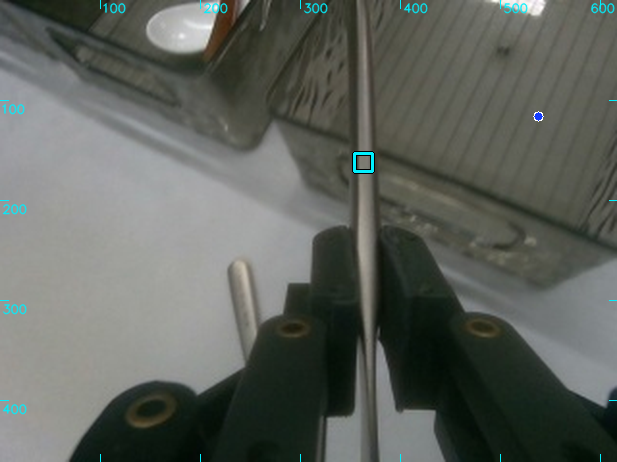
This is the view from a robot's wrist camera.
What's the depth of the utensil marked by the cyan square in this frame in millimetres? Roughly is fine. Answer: 88 mm
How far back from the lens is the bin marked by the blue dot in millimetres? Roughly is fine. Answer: 234 mm
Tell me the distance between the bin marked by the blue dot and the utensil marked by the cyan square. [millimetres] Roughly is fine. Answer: 196 mm
